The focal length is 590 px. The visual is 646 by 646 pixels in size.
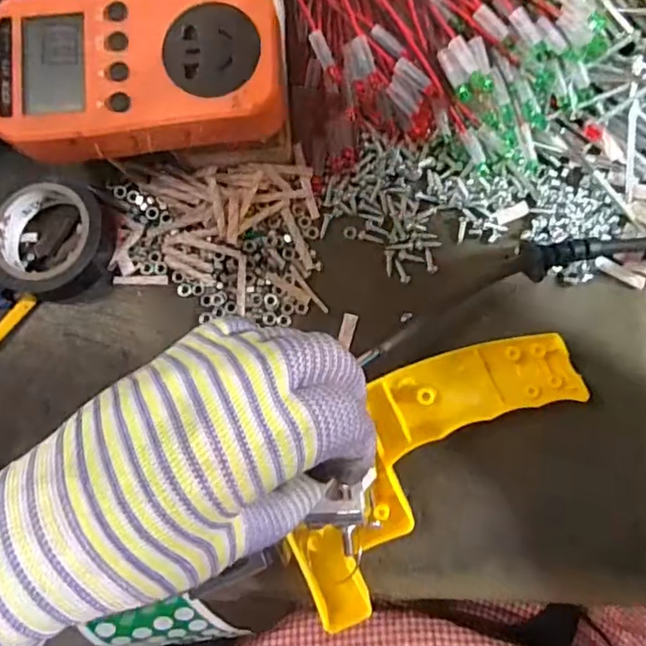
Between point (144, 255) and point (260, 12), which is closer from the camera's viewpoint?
point (260, 12)

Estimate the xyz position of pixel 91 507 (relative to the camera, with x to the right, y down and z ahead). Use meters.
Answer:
(-0.069, 0.055, 0.177)

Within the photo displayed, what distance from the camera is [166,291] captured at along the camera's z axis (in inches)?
12.24

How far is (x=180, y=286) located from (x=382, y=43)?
157mm

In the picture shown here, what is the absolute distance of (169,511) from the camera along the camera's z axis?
173 mm

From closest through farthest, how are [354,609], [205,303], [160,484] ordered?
[160,484] → [354,609] → [205,303]

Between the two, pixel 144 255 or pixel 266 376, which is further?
pixel 144 255

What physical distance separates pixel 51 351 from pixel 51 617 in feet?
0.54

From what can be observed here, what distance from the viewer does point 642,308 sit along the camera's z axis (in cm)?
30.4

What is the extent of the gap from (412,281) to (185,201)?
125 millimetres

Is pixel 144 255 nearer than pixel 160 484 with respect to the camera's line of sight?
No

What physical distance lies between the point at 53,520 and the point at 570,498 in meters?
0.24

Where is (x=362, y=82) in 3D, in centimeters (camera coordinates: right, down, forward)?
(1.9, -11.7, 28.5)

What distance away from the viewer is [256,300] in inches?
11.97

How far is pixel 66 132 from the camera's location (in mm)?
252

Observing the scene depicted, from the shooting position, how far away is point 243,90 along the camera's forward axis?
0.811 ft

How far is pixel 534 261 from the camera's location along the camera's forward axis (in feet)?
0.90

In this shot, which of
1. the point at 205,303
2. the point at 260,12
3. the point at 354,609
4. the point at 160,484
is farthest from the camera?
the point at 205,303

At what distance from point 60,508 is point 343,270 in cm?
17.9

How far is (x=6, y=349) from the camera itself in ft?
1.02

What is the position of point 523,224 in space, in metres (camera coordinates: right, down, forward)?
(0.105, -0.052, 0.310)

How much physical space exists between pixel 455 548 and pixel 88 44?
0.29 m

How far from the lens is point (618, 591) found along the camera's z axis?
0.965 feet
